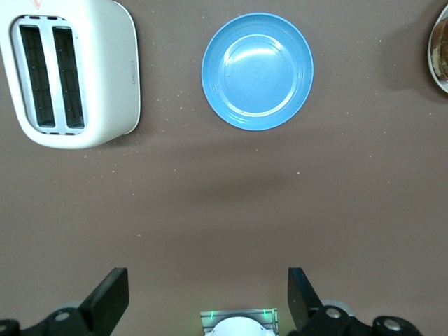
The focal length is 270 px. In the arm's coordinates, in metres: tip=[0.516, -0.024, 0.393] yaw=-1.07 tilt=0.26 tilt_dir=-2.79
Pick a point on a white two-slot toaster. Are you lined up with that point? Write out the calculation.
White two-slot toaster: at (71, 70)
Spot straight below the gripper: (228, 133)
Gap right in the picture ~ -0.218 m
Gap up in the picture ~ 0.122 m
Picture right, in the arm's axes = (cos(yaw), sin(yaw)) = (cos(-1.07), sin(-1.07)) = (0.480, -0.877)
Picture up, in the arm's axes = (-sin(yaw), cos(yaw)) = (0.877, 0.480)
Move = gap right * picture right + gap up * picture up = -0.218 * (0.480, -0.877) + 0.122 * (0.877, 0.480) = (0.002, 0.250) m
Goal = tip + move = (0.516, -0.024) + (0.002, 0.250) = (0.518, 0.226) m
Distance to move = sqrt(0.002**2 + 0.250**2) = 0.250 m
Lined up (within 0.02 m)? 0.250 >= 0.02, so no
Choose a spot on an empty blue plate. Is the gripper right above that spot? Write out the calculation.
Empty blue plate: at (257, 70)
Spot straight below the gripper: (228, 133)
Gap right in the picture ~ 0.056 m
Gap up in the picture ~ 0.117 m
Picture right, in the arm's axes = (cos(yaw), sin(yaw)) = (cos(-1.07), sin(-1.07)) = (0.480, -0.877)
Picture up, in the arm's axes = (-sin(yaw), cos(yaw)) = (0.877, 0.480)
Move = gap right * picture right + gap up * picture up = 0.056 * (0.480, -0.877) + 0.117 * (0.877, 0.480) = (0.129, 0.007) m
Goal = tip + move = (0.516, -0.024) + (0.129, 0.007) = (0.645, -0.017) m
Distance to move = sqrt(0.129**2 + 0.007**2) = 0.129 m
Lined up (within 0.02 m)? 0.129 >= 0.02, so no
